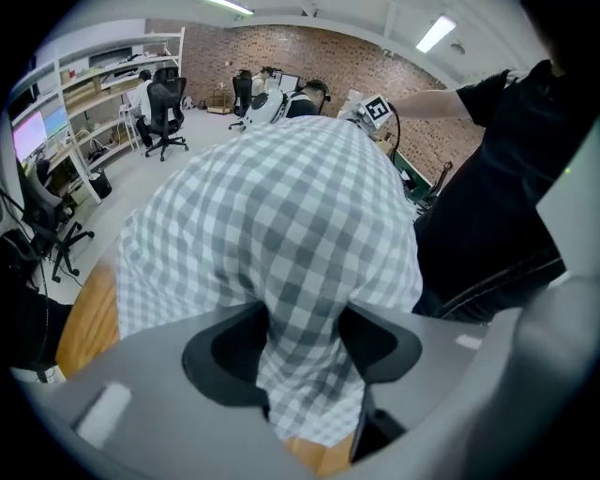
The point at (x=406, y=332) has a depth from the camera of 6.9 centimetres.
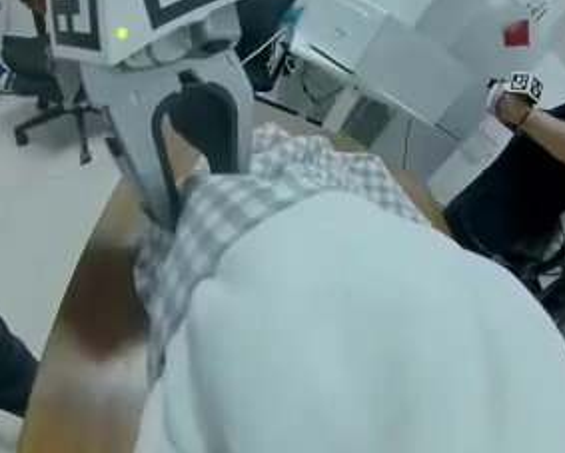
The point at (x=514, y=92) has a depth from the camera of 68.0 centimetres.
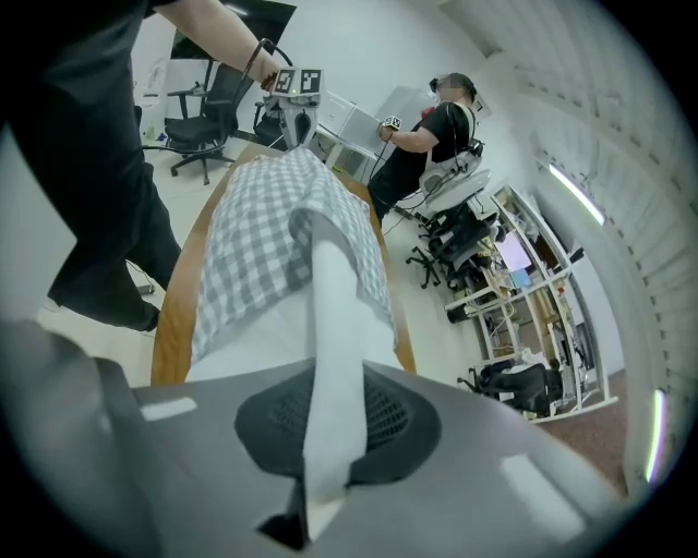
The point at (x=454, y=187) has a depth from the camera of 72.0 centimetres.
